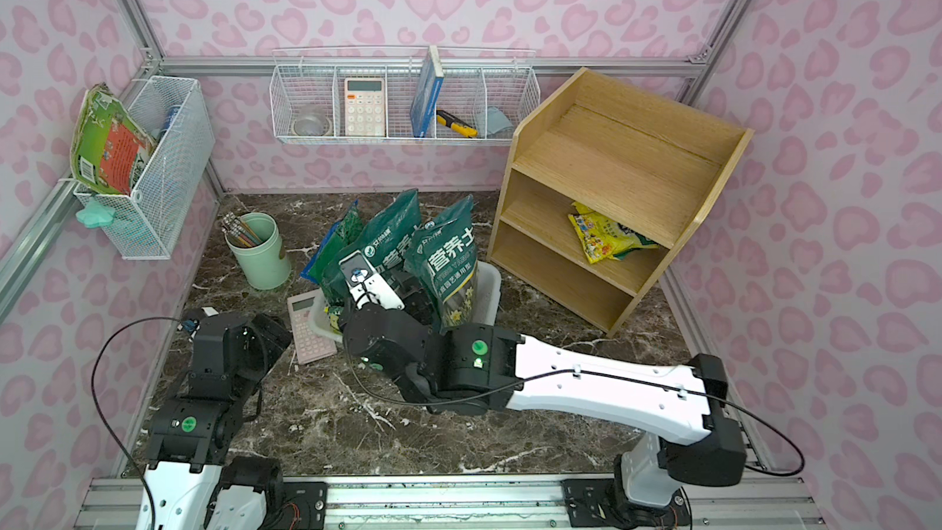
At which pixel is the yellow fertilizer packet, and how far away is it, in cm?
(602, 238), 86.4 cm
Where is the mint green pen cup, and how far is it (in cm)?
(265, 265), 98.0 cm
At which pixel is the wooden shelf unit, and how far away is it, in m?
(606, 183), 0.795 m
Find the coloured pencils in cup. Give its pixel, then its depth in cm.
(241, 234), 93.3 cm
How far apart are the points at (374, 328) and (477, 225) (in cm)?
76.3
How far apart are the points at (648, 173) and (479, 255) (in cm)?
42.3
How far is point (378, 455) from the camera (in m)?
0.805
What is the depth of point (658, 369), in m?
0.431
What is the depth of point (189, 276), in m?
1.119
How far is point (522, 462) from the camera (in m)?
0.795
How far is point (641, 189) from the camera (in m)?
0.783
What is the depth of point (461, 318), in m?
0.832
